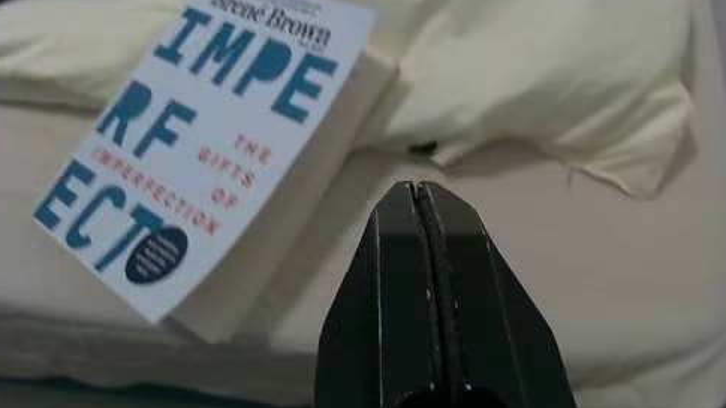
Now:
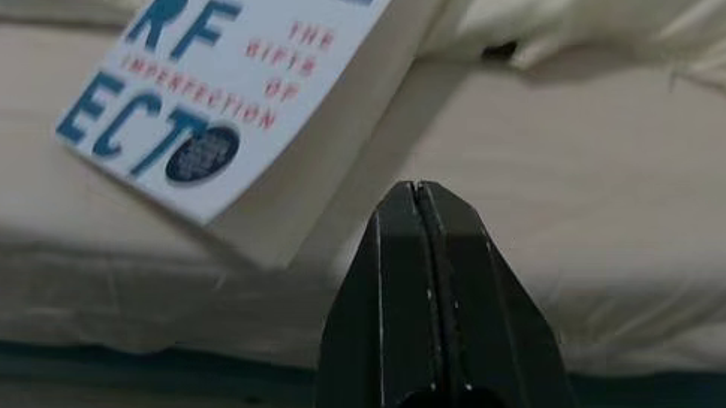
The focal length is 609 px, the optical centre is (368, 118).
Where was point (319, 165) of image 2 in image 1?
[259, 252]
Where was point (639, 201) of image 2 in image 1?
[531, 285]
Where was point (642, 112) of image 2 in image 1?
[541, 206]
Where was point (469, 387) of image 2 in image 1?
on the gripper
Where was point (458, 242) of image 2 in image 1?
on the gripper
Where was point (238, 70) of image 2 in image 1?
[191, 176]
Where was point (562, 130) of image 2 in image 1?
hidden
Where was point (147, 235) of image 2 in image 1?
[112, 306]
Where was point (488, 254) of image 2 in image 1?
on the gripper
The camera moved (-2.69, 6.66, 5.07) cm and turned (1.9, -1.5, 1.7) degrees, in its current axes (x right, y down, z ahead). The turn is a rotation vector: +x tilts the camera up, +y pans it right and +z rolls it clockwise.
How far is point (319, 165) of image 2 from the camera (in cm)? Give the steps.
Match in image 1: (259, 252)
Lens distortion: small
Without the rotation = (259, 252) rotated by (-1.9, 1.5, -1.7) degrees = (279, 276)
Shift in y = 276 - 165 = 111 px
Pixels from centre = 276 - 118 = 158 px
Depth = (focal length * move down - pixels from centre * move ahead) / shift = (609 * 6.66 - 158 * 5.07) / 111 = (4055.94 - 801.06) / 111 = 3254.88 / 111 = 29.3 cm
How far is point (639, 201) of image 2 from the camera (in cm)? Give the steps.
Match in image 1: (531, 285)
Lens distortion: small
Without the rotation = (531, 285) rotated by (-1.9, 1.5, -1.7) degrees = (555, 303)
Shift in y = 303 - 201 = 102 px
Pixels from centre = 303 - 118 = 185 px
Depth = (focal length * move down - pixels from centre * move ahead) / shift = (609 * 6.66 - 185 * 5.07) / 102 = (4055.94 - 937.95) / 102 = 3117.99 / 102 = 30.6 cm
